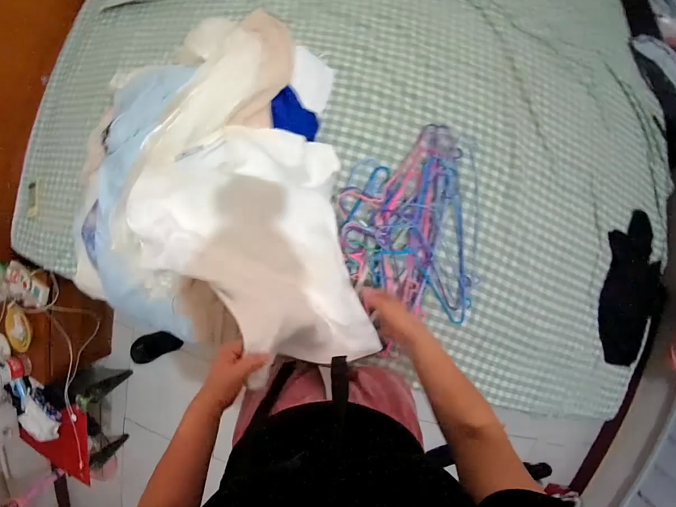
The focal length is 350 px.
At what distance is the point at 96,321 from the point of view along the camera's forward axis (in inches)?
41.10

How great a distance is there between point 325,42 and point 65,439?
157.8 cm

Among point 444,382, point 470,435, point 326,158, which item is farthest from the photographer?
point 326,158

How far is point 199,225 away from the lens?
678 mm

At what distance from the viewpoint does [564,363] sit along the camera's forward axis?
2.521 feet

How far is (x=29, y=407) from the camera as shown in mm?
779

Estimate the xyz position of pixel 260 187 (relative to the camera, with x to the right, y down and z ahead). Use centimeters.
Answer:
(-17.4, -15.0, 75.9)

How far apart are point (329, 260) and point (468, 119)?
19.19 inches

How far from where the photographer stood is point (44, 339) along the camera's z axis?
2.748ft

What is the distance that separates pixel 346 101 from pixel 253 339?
608 mm

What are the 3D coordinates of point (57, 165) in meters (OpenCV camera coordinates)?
(-0.811, -0.278, 0.745)

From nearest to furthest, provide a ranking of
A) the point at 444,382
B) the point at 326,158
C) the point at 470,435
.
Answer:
the point at 470,435
the point at 444,382
the point at 326,158

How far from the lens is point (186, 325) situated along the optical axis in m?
0.76

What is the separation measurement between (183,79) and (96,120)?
12.62 inches

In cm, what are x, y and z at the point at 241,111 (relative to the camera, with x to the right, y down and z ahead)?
(-19.1, -29.8, 65.7)

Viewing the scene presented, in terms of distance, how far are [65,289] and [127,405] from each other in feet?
2.44

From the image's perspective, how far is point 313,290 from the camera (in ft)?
2.55

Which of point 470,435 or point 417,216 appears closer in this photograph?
point 470,435

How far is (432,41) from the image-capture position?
760 millimetres

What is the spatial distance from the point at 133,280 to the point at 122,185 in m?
0.23

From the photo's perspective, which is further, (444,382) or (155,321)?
(155,321)

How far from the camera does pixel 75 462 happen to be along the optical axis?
0.84 metres

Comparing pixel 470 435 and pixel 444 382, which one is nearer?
pixel 470 435
